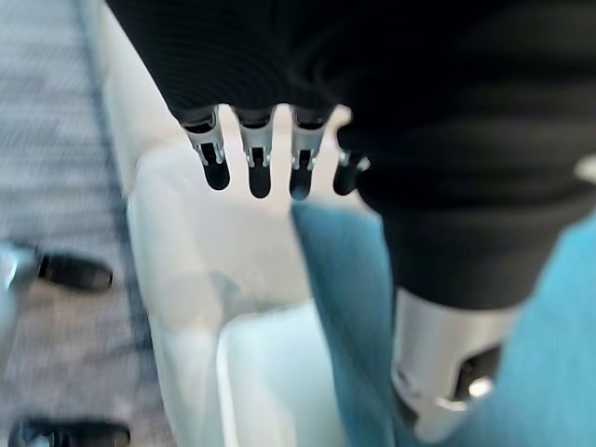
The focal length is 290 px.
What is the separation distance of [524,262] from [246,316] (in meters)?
0.241

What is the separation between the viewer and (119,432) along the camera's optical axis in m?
0.535

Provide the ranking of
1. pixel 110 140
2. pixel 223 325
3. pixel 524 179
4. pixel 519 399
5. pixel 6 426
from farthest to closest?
pixel 110 140
pixel 6 426
pixel 223 325
pixel 519 399
pixel 524 179

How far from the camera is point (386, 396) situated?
0.157 meters

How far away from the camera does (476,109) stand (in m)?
0.050

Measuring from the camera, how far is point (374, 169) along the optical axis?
2.68 inches

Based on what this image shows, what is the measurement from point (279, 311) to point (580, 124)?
23.4cm

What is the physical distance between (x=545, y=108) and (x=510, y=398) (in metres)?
0.162

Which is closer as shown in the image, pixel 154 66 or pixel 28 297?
pixel 154 66

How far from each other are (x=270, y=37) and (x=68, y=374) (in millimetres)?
693

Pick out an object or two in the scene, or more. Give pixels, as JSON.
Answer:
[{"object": "cushion", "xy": [355, 308]}]

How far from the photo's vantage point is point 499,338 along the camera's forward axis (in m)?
0.071

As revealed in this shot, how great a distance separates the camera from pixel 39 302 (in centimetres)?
52.4

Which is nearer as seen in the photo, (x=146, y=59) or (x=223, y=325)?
(x=146, y=59)

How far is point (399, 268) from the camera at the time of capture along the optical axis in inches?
2.90

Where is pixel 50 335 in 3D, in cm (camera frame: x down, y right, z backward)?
(17.2, -45.7, -52.6)

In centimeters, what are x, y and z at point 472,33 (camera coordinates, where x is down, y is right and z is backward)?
(-3.2, 2.6, -4.5)

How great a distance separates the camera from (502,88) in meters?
0.048
